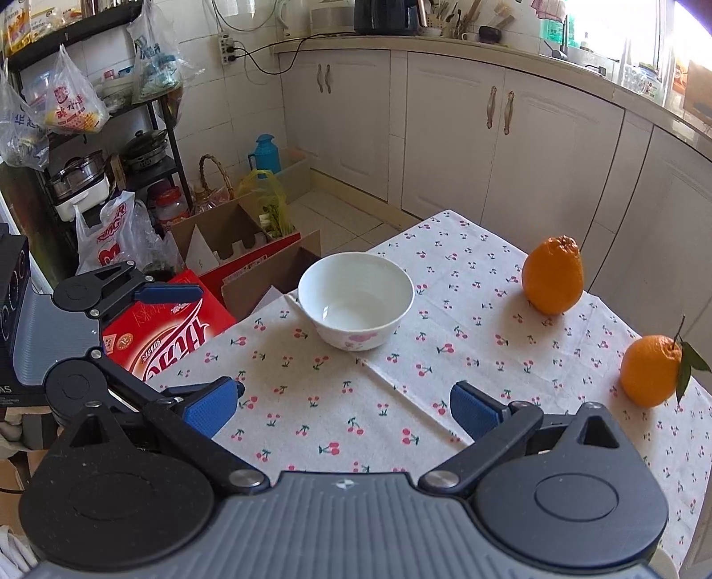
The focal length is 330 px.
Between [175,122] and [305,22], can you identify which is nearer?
[175,122]

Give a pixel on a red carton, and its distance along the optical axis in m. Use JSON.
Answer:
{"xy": [174, 330], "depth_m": 0.533}

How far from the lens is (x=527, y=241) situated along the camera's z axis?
3.183 ft

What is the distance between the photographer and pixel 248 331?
1.139 feet

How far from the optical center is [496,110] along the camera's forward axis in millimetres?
803

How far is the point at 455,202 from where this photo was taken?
3.714ft

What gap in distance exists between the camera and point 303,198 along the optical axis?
168.6 centimetres

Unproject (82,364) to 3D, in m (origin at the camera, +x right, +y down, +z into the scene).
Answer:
(-0.156, 0.035, 0.150)

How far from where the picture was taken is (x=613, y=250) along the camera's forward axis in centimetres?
72.5

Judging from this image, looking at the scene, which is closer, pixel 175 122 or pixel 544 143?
pixel 544 143

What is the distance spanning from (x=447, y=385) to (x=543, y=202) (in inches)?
33.53

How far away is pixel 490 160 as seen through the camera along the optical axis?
92.4 cm

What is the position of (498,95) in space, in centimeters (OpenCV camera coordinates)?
(45.8, -62.5, 76.5)

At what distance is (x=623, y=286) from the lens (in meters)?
0.741

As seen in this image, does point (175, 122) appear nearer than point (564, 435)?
No

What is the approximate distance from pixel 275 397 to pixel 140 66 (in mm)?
1190

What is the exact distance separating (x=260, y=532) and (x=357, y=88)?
1454 millimetres

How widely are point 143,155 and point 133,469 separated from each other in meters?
1.460
